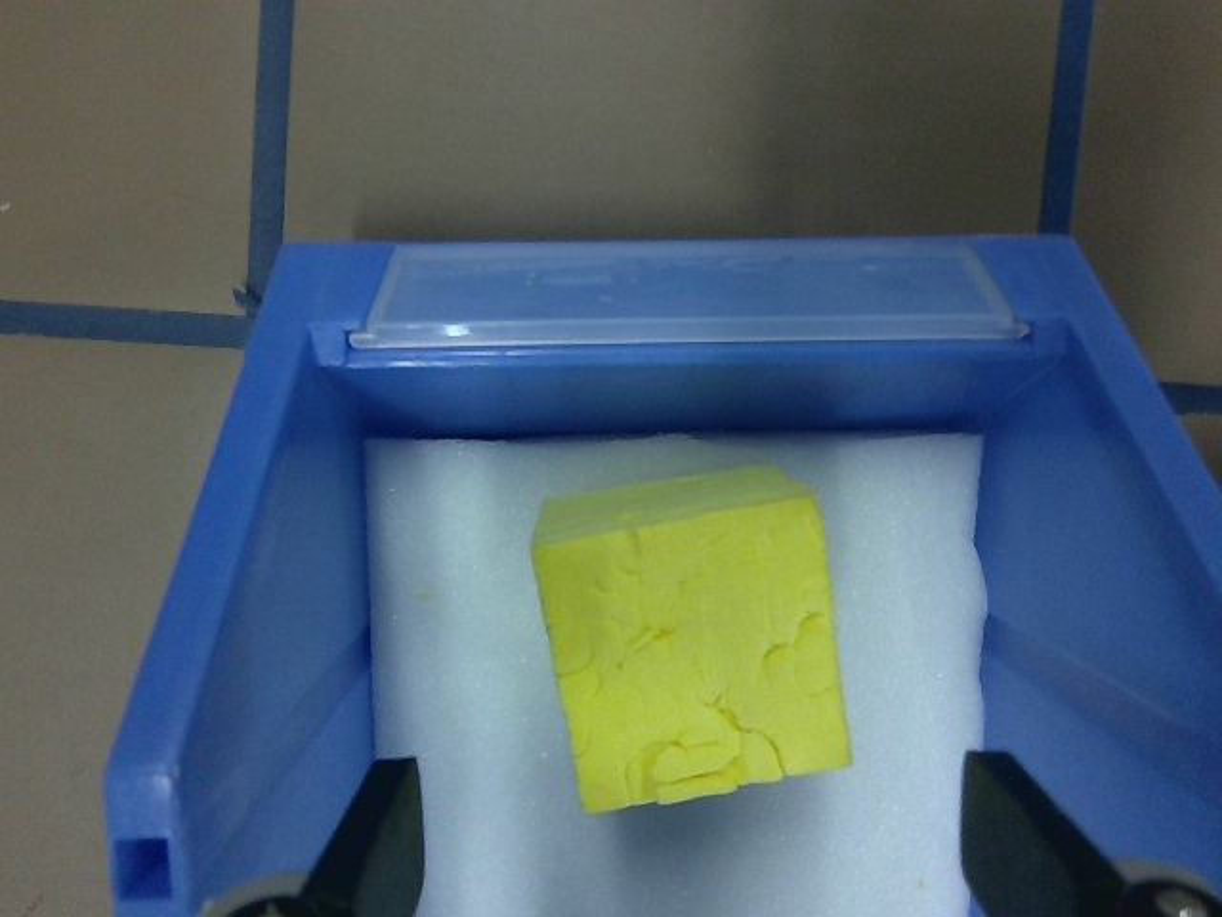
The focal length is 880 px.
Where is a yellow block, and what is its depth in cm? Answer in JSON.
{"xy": [684, 587], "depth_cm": 18.3}
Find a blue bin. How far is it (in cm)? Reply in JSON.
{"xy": [990, 335], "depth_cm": 19.9}
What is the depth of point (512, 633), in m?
0.24
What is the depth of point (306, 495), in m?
0.19
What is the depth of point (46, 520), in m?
0.26
